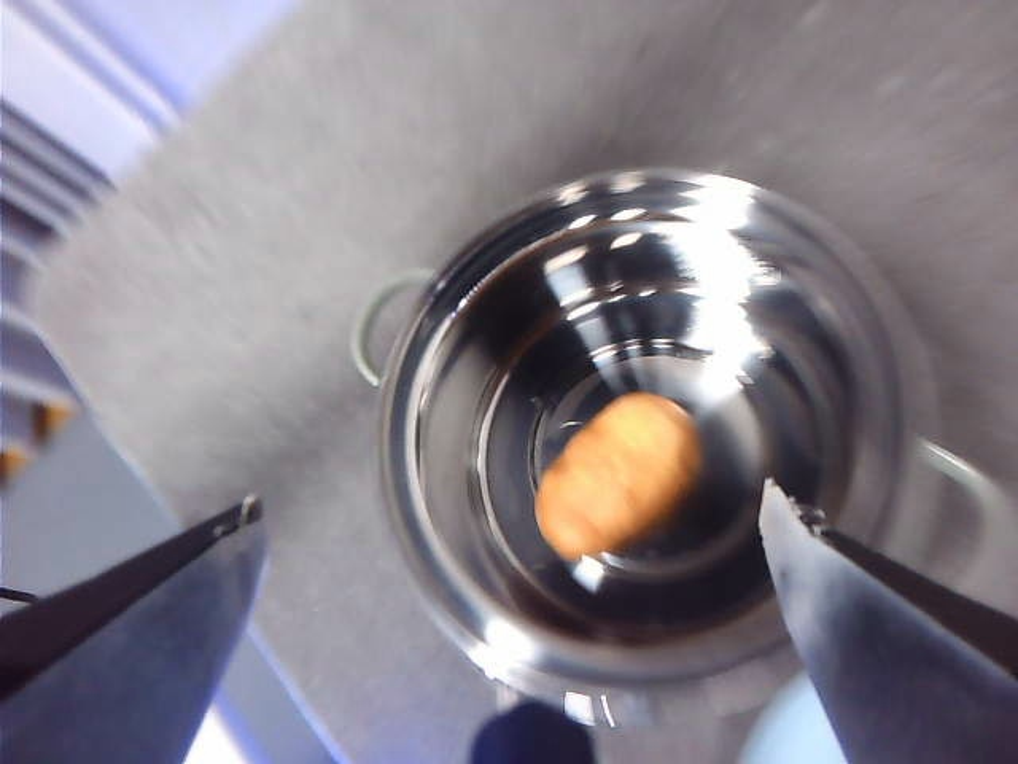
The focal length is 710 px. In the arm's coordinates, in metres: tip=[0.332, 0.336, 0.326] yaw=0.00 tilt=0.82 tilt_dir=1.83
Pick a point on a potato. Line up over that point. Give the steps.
Potato: pixel (624, 473)
Spot straight below the gripper: (656, 636)
Offset right in the image ≈ -0.002 m
Offset up in the image ≈ 0.065 m
Image right, in the arm's axes = (cos(yaw), sin(yaw)) = (cos(0.00), sin(0.00)) = (1.000, 0.000)
Image up, in the arm's axes = (-sin(yaw), cos(yaw)) = (0.000, 1.000)
Move = offset right * image right + offset up * image up = -0.002 * (1.000, 0.000) + 0.065 * (0.000, 1.000) = (-0.002, 0.065) m
New position = tip + move = (0.332, 0.336) + (-0.002, 0.065) = (0.330, 0.401) m
Distance to move = sqrt((-0.002)^2 + 0.065^2) = 0.065 m
Lined up before moving (within 0.02 m)? 0.065 >= 0.02, so no
